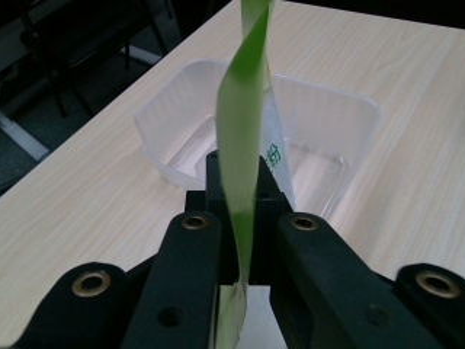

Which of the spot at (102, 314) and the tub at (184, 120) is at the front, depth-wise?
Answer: The spot at (102, 314), I think.
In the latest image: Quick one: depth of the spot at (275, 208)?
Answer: 0.086 meters or so.
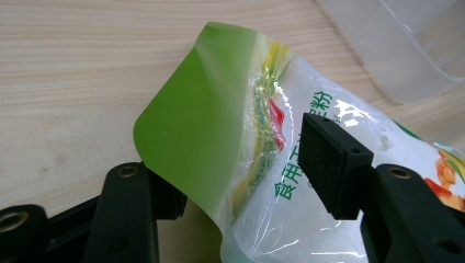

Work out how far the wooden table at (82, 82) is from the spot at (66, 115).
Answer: Just about 0.024 meters.
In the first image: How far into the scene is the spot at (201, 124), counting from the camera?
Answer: The spot at (201, 124) sits about 0.450 meters away.
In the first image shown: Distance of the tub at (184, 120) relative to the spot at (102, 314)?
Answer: About 0.391 meters, straight-line.
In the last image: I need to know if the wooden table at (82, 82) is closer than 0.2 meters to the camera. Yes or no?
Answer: yes
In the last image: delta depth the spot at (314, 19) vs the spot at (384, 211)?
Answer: Around 0.194 meters deeper.
